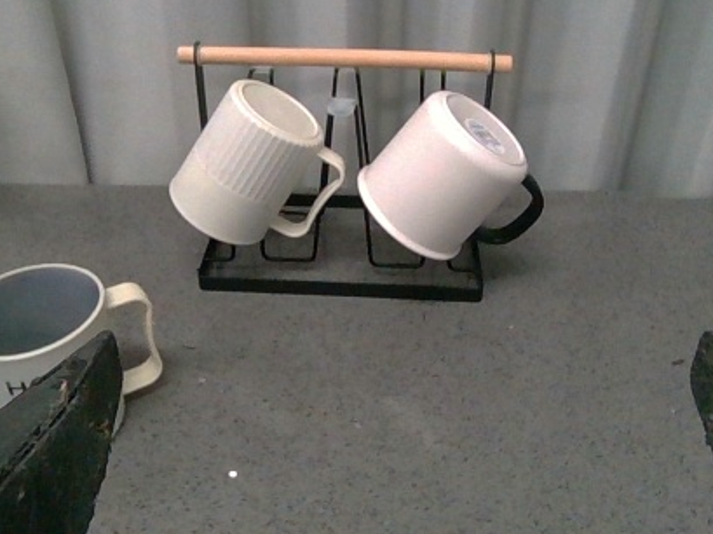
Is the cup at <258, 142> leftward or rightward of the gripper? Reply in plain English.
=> With the gripper as reference, the cup at <258, 142> sits to the left.
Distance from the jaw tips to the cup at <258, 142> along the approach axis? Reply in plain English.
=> Along where the gripper points, the separation between its tips and the cup at <258, 142> is 34.6 cm.
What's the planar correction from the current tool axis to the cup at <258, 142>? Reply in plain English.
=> Aligning the claw with the cup at <258, 142> in the tool frame takes 6.1 cm to the left and 13.5 cm down.
